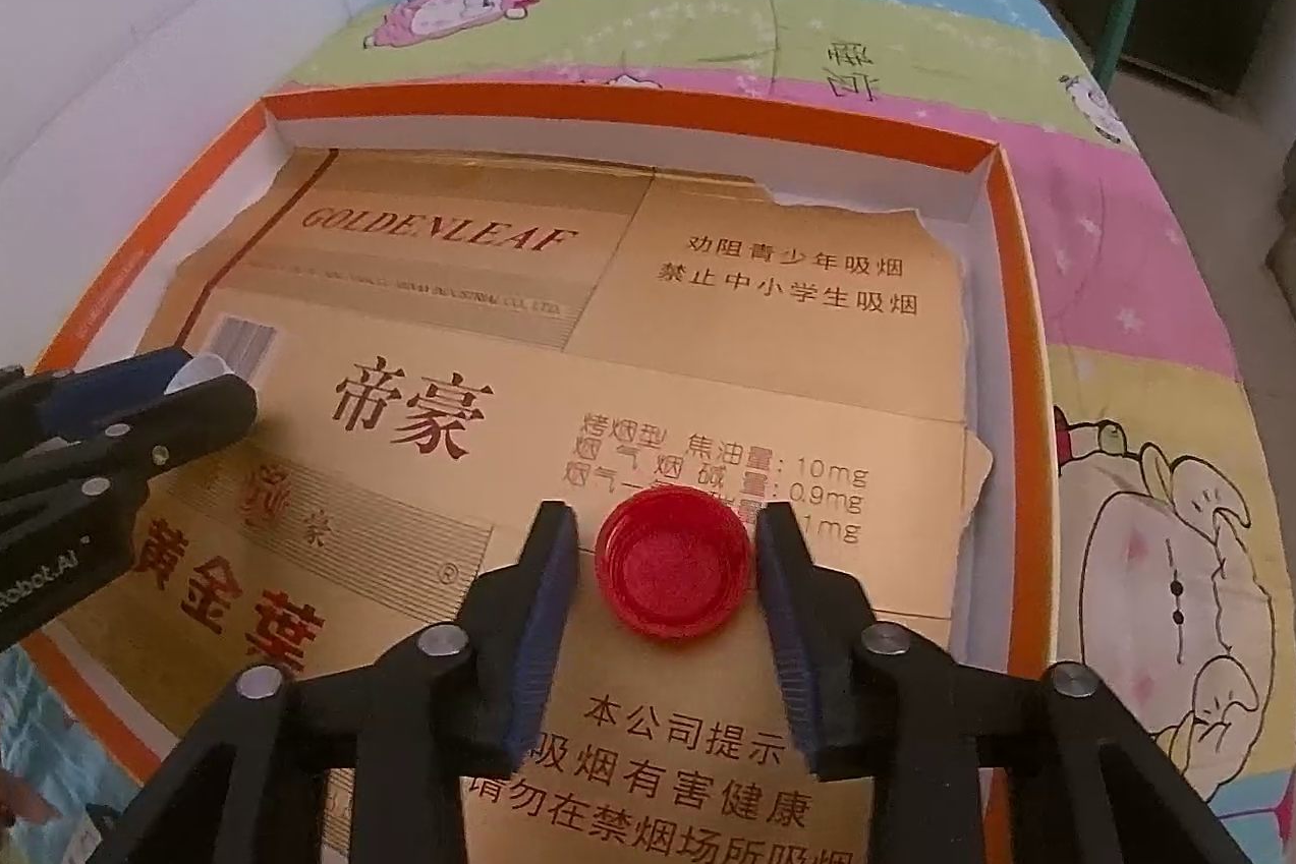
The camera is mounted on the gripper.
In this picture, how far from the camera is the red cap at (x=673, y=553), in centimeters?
~11.6 cm
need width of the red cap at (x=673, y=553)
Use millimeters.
~29 mm
